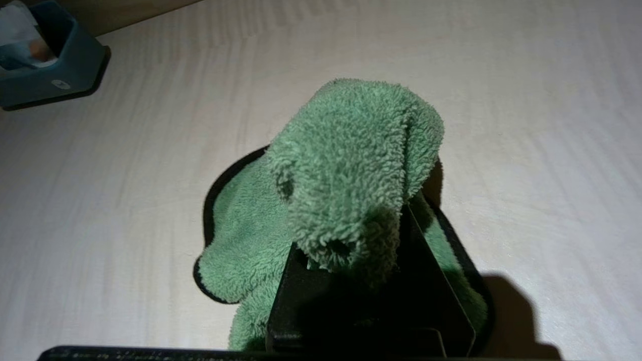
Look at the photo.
the surface at <118, 12> z-depth:
0.328 m.
the pale wooden tabletop @ <528, 125> distance from viewpoint:
0.186 m.
the surface at <32, 19> observed depth:
0.291 m.
estimated depth of the surface at <245, 48>:
0.278 m.
the surface at <40, 333> z-depth:
0.213 m.
the surface at <146, 39> distance to camera:
0.322 m.
the surface at <612, 283> range from camera:
0.145 m.
depth at the surface at <460, 125>:
0.197 m.
